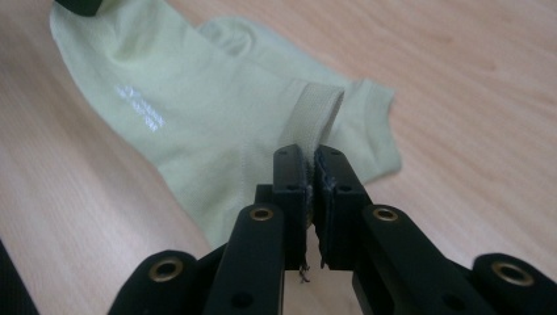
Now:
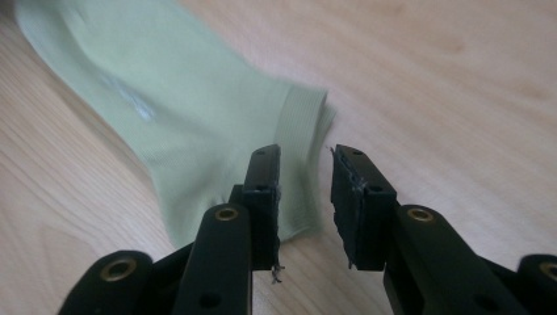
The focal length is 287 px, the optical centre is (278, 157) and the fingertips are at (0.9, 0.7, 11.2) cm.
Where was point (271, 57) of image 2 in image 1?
[361, 62]
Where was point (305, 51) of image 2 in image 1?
[385, 60]
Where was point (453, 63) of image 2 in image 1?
[490, 77]
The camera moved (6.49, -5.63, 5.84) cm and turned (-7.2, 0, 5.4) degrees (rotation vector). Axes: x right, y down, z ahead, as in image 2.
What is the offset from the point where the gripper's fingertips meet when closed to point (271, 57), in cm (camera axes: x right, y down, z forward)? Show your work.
In image 1: (361, 62)
Lens distortion: small
Corrected for the turn = (361, 62) rotated by (7.2, 0, -5.4) degrees = (354, 12)
Disparity in x = 354 - 271 = 83 px
Pixels from centre = 354 - 278 = 76 px
Depth = (focal length * move right - pixels from centre * move ahead) / disparity = (287 * 6.49 - 76 * 5.84) / 83 = (1862.63 - 443.84) / 83 = 1418.79 / 83 = 17.1 cm
Right of the camera = (x - centre x) * depth / focal length = (271 - 278) * 17.1 / 287 = -0.4 cm
Down from the camera = (y - centre y) * depth / focal length = (57 - 157) * 17.1 / 287 = -6.0 cm
Offset = (right, down, depth) - fingertips = (-0.4, -6.0, 17.1) - (0.9, 0.7, 11.2) = (-1.3, -6.7, 5.9) cm
Between the fingers? no
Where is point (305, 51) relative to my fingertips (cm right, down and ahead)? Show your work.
In image 1: (385, 60)
Lens distortion: small
Corrected for the turn = (385, 60) rotated by (7.2, 0, -5.4) degrees = (379, 7)
Disparity in x = 379 - 305 = 74 px
Pixels from centre = 379 - 278 = 101 px
Depth = (focal length * move right - pixels from centre * move ahead) / disparity = (287 * 6.49 - 101 * 5.84) / 74 = (1862.63 - 589.84) / 74 = 1272.79 / 74 = 17.2 cm
Right of the camera = (x - centre x) * depth / focal length = (305 - 278) * 17.2 / 287 = 1.6 cm
Down from the camera = (y - centre y) * depth / focal length = (51 - 157) * 17.2 / 287 = -6.4 cm
Offset = (right, down, depth) - fingertips = (1.6, -6.4, 17.2) - (0.9, 0.7, 11.2) = (0.7, -7.1, 6.0) cm
Between the fingers? no
